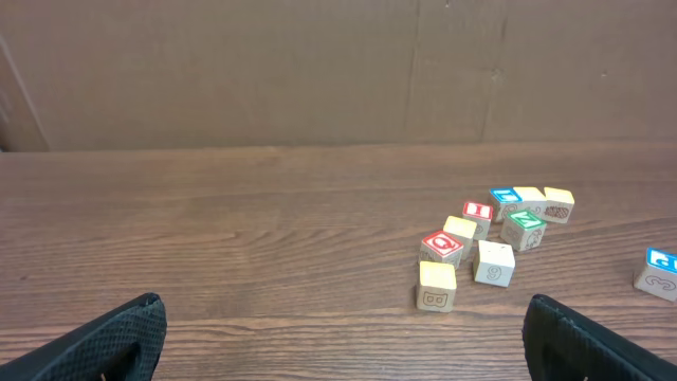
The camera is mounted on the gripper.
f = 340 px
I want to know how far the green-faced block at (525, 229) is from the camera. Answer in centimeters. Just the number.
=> 35.5
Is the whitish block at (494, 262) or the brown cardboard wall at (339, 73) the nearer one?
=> whitish block
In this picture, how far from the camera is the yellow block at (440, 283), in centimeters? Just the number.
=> 29.0
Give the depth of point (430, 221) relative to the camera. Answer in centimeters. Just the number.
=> 41.8
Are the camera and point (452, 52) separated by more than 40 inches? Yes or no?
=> no
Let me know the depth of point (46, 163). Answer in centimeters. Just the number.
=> 55.6
